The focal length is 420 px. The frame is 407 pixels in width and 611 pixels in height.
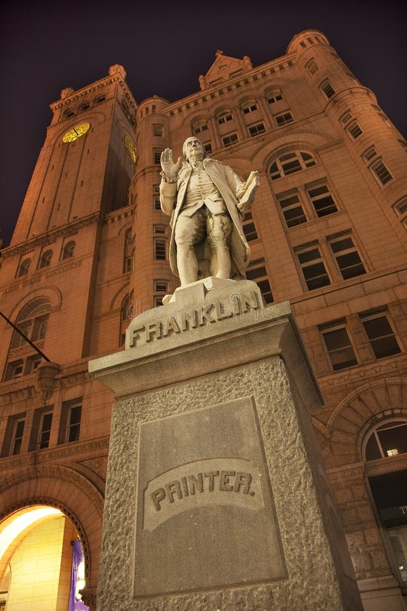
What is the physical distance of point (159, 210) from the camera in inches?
1004

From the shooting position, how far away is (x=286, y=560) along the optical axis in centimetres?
280

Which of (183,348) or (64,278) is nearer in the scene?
(183,348)

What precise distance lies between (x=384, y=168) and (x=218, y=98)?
16762 millimetres

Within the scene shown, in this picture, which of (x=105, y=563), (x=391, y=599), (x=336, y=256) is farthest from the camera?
(x=336, y=256)

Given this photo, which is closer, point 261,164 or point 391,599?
point 391,599

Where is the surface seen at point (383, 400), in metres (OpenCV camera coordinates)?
(6.10, 3.23, 14.12)

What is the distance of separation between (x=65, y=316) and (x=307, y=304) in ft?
46.9

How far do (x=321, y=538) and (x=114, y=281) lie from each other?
2405cm

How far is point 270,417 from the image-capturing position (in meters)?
3.45

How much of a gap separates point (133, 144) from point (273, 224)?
28.6 meters

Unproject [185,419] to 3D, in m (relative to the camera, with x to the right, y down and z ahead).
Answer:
(-0.16, 1.02, 3.73)

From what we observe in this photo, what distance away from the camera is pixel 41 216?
3322cm

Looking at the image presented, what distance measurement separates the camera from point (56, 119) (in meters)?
45.6

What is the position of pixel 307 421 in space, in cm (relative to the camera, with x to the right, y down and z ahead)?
(102, 113, 409)

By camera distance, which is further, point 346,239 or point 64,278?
point 64,278

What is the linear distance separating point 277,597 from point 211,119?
31630mm

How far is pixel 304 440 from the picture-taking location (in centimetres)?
332

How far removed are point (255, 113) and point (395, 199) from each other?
14564 millimetres

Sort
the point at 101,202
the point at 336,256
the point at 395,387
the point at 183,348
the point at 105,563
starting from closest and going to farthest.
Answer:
the point at 105,563 → the point at 183,348 → the point at 395,387 → the point at 336,256 → the point at 101,202

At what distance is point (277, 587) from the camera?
2727 millimetres

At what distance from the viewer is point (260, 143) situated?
2606 cm

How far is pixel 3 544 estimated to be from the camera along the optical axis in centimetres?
1866
